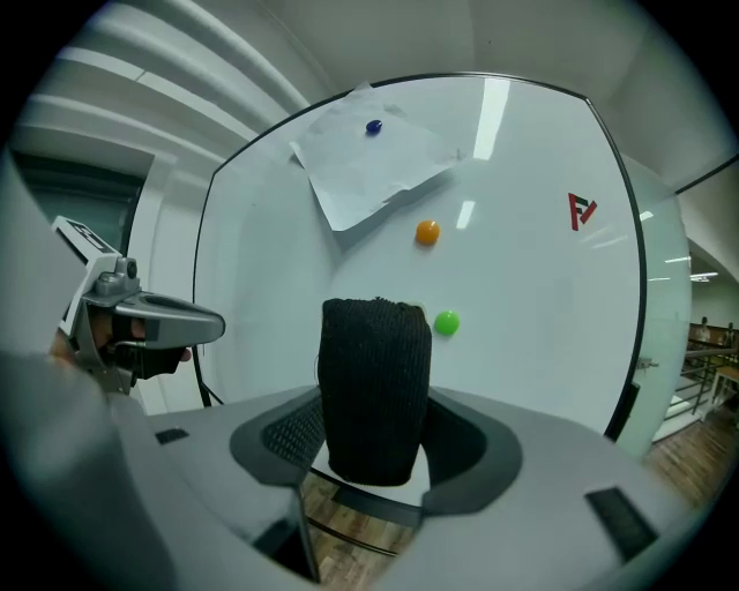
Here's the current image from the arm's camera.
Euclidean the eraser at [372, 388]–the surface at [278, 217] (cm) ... 37
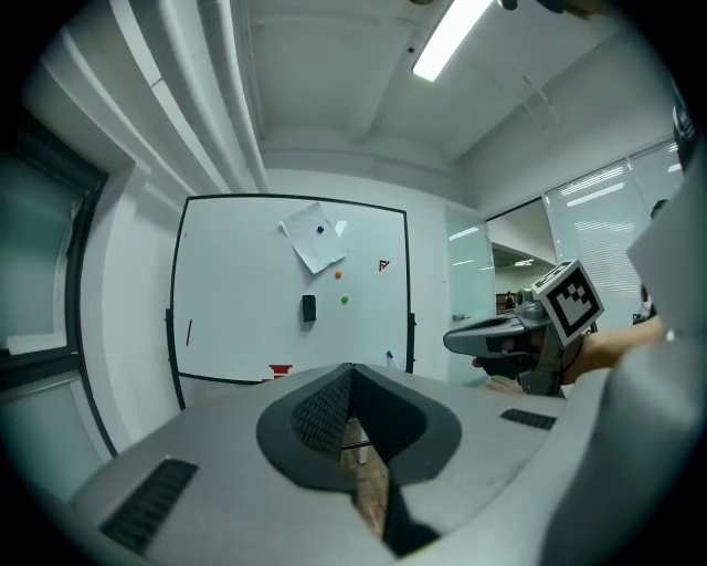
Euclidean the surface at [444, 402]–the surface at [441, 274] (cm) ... 199
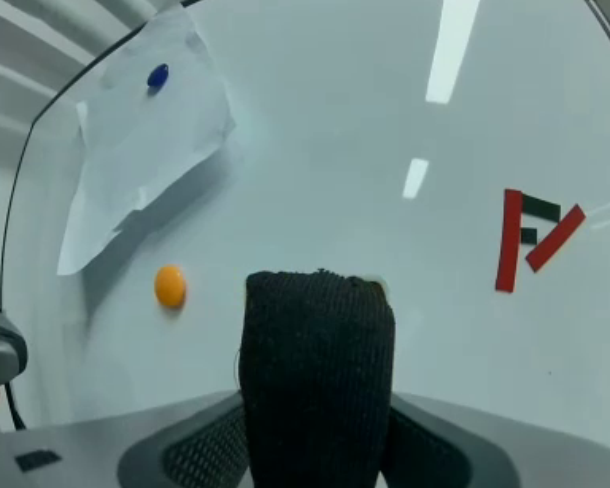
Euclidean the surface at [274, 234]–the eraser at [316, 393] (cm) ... 10
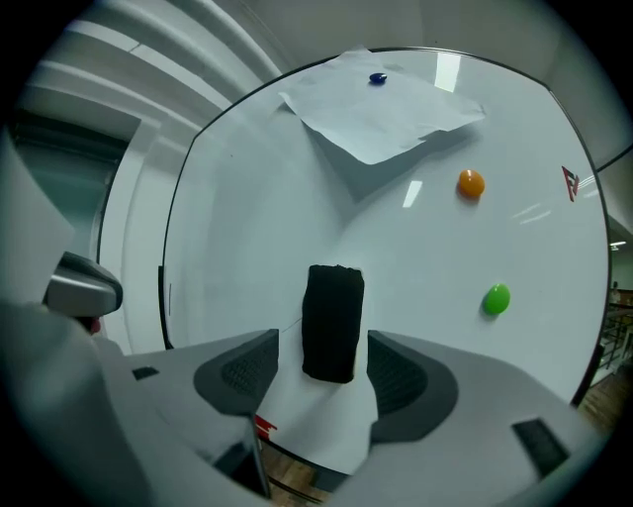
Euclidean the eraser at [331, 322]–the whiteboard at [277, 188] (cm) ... 19
